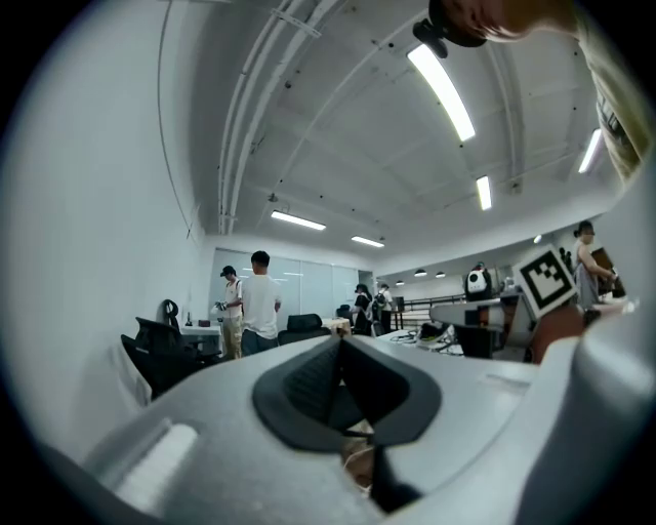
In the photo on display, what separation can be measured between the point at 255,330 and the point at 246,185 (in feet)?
9.692

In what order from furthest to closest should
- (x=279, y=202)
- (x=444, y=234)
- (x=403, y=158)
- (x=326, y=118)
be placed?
(x=444, y=234), (x=279, y=202), (x=403, y=158), (x=326, y=118)

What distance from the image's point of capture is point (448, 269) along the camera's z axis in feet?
16.109

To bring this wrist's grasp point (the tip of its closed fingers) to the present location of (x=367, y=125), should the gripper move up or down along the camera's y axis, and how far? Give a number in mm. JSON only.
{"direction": "up", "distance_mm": 2304}

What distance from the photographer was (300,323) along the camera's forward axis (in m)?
1.452

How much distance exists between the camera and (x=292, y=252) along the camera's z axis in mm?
4397

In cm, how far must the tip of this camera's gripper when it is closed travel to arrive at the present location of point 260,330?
155.6

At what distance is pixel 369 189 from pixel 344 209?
103.1 centimetres

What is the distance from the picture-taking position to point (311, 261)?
471.7 centimetres

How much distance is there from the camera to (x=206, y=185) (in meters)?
2.051

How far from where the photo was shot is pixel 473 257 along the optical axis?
383.7 cm

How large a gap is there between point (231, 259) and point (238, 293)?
4.079 ft

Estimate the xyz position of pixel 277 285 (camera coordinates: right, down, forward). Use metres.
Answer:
(-0.604, 0.263, 1.560)

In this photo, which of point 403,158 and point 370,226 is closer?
point 403,158

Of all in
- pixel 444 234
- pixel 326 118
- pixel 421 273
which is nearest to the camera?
pixel 326 118

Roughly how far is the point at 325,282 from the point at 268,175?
11.092 ft

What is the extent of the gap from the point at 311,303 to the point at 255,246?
218.5 centimetres

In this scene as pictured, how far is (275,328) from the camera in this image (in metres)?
1.464

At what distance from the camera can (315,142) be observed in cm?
237.1

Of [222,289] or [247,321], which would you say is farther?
[222,289]

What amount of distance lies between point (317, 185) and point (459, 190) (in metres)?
3.873

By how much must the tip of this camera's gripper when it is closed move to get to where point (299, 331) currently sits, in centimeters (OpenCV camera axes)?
(-34.3, 63.0, 128.1)

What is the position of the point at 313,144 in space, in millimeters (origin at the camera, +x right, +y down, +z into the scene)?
(-392, -2110, 2405)

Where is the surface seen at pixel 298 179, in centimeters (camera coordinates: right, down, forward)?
(-82.7, -185.6, 328.1)

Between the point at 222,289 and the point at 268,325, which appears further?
the point at 222,289

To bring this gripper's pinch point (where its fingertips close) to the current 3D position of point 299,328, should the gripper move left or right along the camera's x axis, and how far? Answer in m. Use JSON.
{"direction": "left", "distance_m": 0.348}

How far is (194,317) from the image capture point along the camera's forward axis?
226.1cm
